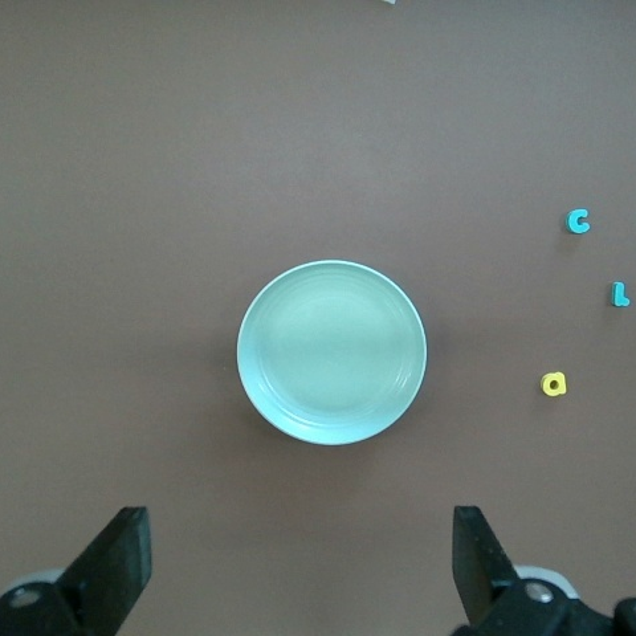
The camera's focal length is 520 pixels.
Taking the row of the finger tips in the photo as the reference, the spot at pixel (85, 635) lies below it.
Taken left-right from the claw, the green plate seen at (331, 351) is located 0.2in to the right.
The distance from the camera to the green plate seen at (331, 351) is 21.9in.
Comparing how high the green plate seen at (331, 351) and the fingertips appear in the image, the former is higher.
